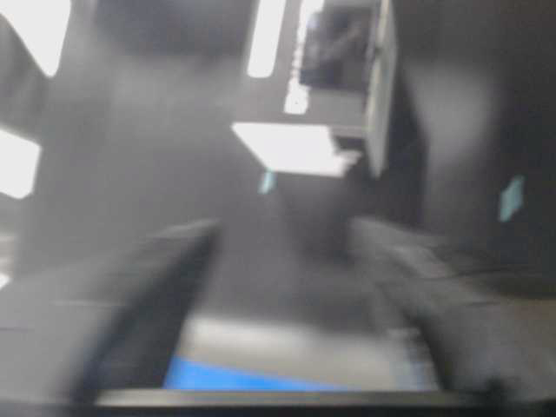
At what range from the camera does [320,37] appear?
0.606 feet

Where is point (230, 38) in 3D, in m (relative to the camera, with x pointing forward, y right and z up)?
(0.259, -0.020, 0.082)

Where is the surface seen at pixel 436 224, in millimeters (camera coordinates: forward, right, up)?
(217, 62, -3)

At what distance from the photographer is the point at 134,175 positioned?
0.26 m

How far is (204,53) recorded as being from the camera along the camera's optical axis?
26.2 centimetres

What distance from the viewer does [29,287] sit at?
0.299ft

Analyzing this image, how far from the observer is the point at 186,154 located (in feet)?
0.84

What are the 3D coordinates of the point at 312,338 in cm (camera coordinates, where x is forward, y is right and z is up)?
(22.7, 1.5, -4.9)

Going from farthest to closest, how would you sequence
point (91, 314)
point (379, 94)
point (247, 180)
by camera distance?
point (247, 180), point (379, 94), point (91, 314)

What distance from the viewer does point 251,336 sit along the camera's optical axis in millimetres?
235

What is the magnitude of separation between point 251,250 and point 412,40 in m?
0.11

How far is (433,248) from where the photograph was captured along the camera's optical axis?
12.0cm

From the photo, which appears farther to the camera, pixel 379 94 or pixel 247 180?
pixel 247 180

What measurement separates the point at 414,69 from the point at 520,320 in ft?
0.54

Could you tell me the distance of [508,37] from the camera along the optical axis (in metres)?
0.22

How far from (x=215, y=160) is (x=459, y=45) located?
0.368ft

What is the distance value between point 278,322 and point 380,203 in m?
0.06

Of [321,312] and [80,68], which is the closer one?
[321,312]

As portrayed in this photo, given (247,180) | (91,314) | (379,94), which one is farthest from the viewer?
(247,180)

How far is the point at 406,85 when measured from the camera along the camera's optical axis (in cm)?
22.9

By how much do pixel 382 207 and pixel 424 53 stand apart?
0.214 ft

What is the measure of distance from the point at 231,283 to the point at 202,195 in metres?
0.04

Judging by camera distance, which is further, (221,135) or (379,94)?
(221,135)
